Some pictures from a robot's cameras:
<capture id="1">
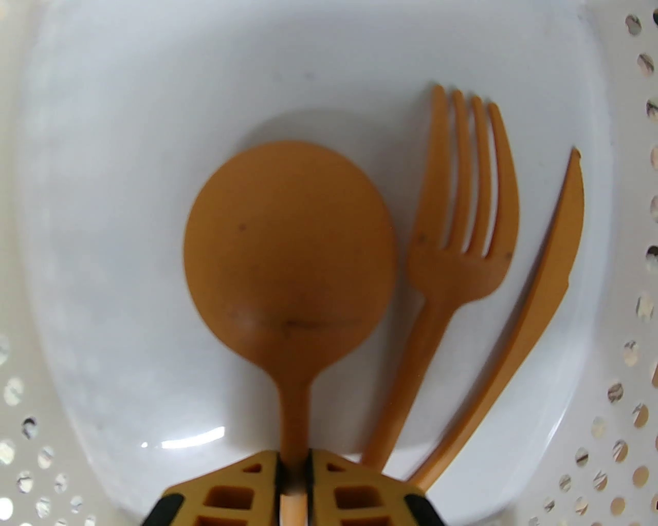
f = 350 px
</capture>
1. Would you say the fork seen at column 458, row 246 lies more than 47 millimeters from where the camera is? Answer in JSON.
{"answer": true}
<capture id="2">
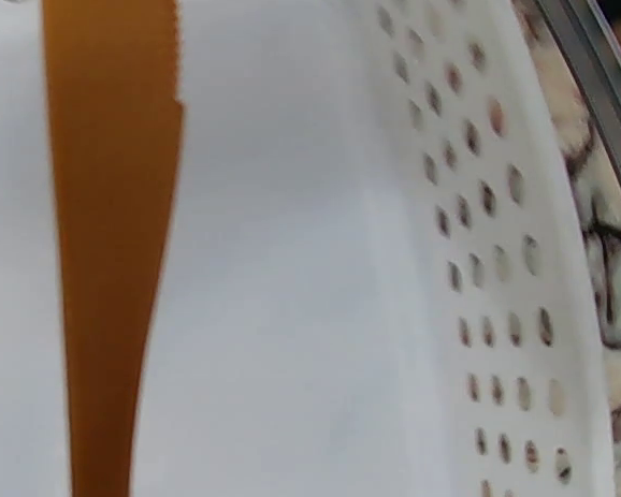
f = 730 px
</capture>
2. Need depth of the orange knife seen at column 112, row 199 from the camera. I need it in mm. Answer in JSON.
{"answer_mm": 68}
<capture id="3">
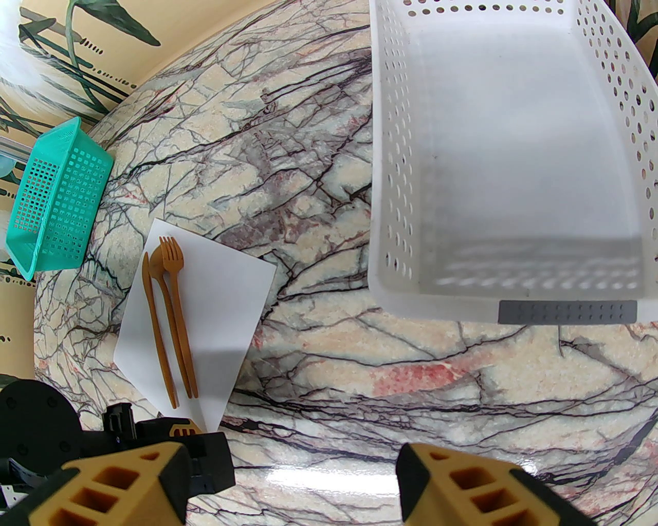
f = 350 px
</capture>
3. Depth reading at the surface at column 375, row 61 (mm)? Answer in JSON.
{"answer_mm": 184}
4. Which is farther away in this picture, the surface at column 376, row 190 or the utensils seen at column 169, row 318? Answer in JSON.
{"answer": "utensils seen at column 169, row 318"}
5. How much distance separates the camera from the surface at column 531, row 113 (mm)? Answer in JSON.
{"answer_mm": 200}
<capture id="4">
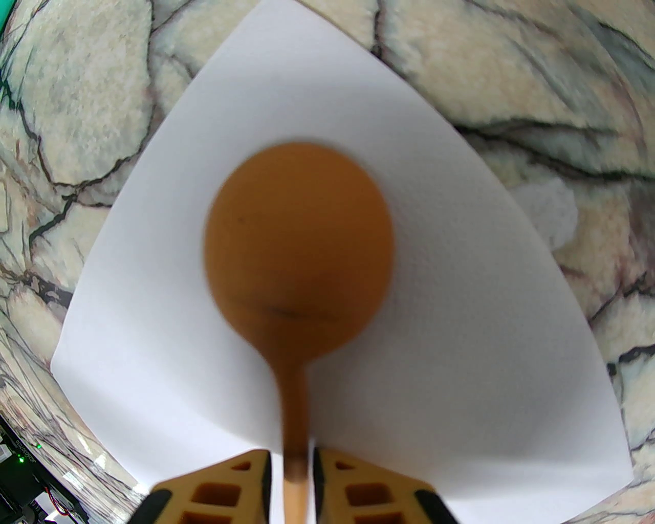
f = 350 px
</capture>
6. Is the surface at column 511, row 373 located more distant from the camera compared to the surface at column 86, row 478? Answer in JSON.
{"answer": false}
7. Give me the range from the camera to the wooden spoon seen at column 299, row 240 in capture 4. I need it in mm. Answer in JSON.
{"answer_mm": 65}
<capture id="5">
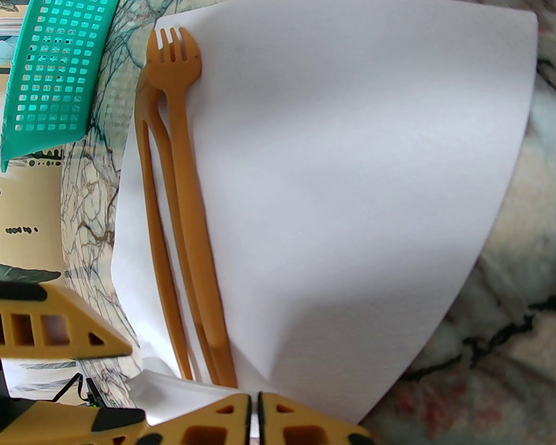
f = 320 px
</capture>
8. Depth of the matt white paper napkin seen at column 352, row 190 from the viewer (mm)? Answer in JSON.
{"answer_mm": 75}
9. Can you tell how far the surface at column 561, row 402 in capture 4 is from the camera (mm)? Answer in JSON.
{"answer_mm": 63}
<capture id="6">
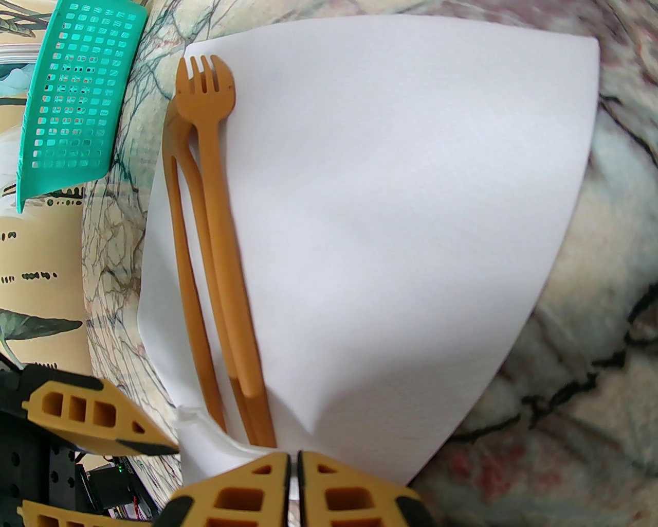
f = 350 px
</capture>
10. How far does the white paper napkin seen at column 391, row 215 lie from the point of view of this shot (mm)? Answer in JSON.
{"answer_mm": 76}
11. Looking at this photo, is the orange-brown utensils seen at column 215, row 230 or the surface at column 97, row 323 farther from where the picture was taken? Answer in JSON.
{"answer": "surface at column 97, row 323"}
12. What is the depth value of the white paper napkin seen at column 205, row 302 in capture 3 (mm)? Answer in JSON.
{"answer_mm": 329}
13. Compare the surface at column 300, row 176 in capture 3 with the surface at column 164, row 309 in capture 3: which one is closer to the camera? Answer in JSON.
{"answer": "surface at column 300, row 176 in capture 3"}
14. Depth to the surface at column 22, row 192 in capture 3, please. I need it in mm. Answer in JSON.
{"answer_mm": 568}
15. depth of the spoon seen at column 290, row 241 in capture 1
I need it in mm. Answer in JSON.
{"answer_mm": 65}
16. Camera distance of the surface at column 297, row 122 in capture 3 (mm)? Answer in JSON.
{"answer_mm": 315}
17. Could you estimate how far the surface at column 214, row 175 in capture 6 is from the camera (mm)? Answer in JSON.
{"answer_mm": 120}
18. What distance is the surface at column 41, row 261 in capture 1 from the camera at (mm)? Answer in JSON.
{"answer_mm": 81}
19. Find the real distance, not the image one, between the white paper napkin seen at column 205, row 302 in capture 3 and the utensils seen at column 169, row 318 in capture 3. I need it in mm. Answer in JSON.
{"answer_mm": 51}
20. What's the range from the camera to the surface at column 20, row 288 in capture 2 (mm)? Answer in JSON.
{"answer_mm": 196}
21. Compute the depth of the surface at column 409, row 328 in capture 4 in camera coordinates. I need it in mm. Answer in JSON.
{"answer_mm": 73}
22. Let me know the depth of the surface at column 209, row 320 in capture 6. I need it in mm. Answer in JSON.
{"answer_mm": 142}
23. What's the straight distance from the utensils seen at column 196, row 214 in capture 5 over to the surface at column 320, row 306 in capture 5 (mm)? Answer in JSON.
{"answer_mm": 59}
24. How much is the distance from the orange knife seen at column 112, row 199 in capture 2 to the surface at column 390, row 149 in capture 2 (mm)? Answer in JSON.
{"answer_mm": 156}
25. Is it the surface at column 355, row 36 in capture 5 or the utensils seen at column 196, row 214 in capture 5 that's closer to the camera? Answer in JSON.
{"answer": "surface at column 355, row 36 in capture 5"}
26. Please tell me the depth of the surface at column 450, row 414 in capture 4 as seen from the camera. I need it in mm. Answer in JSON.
{"answer_mm": 74}
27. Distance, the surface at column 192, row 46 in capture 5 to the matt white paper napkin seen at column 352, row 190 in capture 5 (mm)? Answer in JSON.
{"answer_mm": 99}
